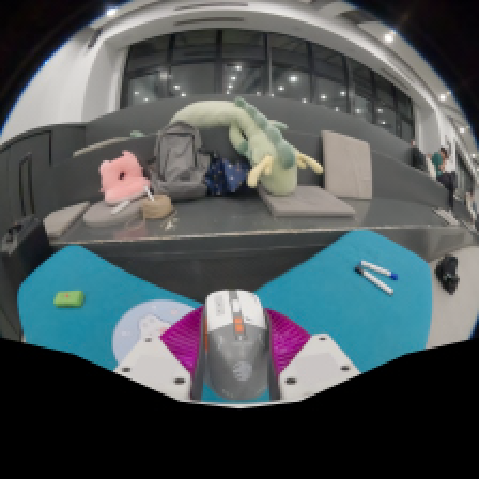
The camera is 301 millimeters above the tabletop.
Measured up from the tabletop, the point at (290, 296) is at 0 millimeters.
